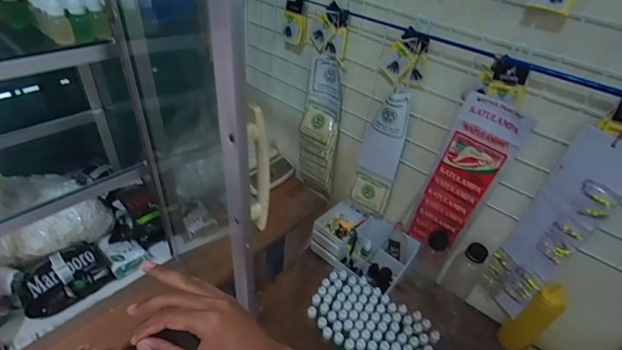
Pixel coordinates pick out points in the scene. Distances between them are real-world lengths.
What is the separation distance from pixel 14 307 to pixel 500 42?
0.89 m

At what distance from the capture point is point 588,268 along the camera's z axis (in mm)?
623

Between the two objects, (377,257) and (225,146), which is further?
(377,257)

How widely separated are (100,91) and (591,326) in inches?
41.78

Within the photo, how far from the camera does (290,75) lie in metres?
0.88

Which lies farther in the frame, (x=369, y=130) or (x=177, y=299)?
(x=369, y=130)

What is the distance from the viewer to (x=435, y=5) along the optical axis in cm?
59.7

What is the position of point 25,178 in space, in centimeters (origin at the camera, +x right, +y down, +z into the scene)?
(-53.0, 0.6, 65.3)

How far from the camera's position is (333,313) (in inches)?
29.24

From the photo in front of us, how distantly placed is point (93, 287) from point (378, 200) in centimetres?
61.2

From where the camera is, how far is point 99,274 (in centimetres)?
63.7

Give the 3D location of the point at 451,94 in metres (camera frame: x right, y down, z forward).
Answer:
(0.259, -0.149, 0.651)

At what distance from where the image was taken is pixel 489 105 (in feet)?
1.97

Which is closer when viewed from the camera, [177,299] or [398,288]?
[177,299]

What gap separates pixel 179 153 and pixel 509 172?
2.167ft

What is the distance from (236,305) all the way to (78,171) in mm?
556

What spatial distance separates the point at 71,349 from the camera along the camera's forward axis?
61.2 cm

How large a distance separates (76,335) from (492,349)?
81.6 cm

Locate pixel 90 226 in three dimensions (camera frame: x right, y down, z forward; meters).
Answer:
(-0.421, 0.098, 0.673)

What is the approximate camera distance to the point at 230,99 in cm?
27.8

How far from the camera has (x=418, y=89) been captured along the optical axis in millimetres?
681

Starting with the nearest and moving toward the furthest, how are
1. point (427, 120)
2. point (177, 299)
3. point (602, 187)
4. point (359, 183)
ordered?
point (177, 299) → point (602, 187) → point (427, 120) → point (359, 183)

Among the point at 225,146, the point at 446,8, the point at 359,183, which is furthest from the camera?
the point at 359,183
